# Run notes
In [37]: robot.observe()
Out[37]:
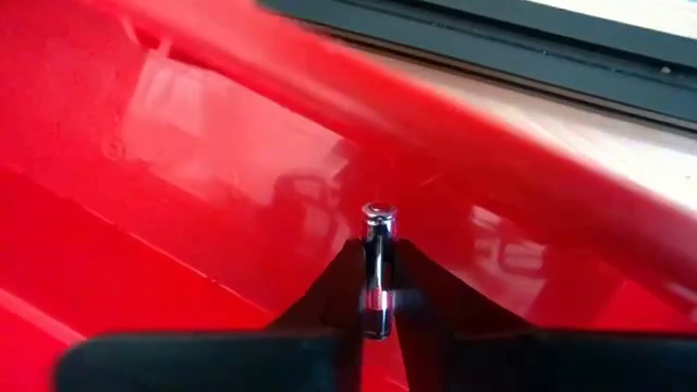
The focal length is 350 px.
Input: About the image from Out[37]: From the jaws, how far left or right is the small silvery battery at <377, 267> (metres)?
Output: 0.002m to the left.
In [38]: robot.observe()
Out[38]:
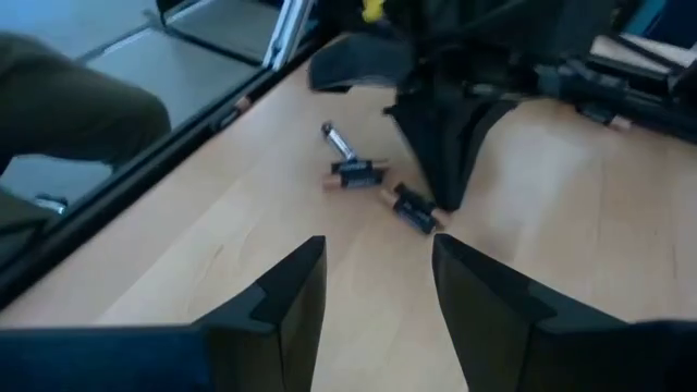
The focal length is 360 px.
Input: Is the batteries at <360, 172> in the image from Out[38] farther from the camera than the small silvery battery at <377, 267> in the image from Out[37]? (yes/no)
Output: Yes.
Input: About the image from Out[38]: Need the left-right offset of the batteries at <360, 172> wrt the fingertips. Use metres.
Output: 0.002m to the left.
